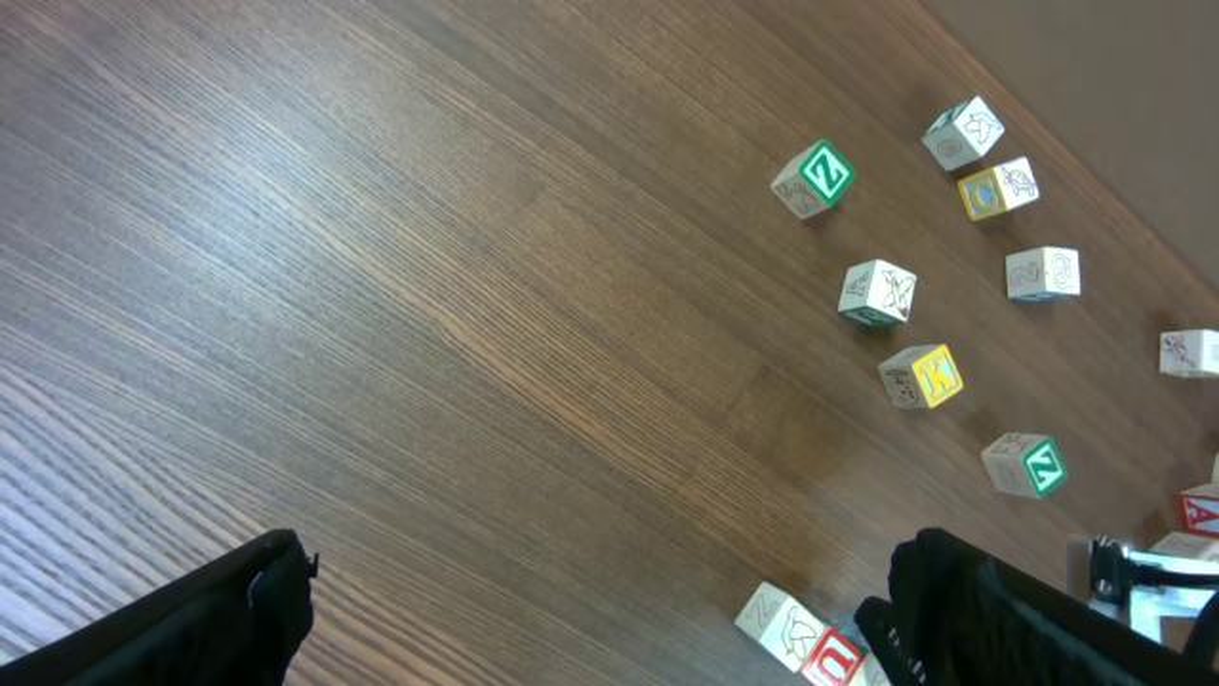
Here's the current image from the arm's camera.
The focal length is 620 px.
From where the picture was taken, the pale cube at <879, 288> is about 14 inches away.
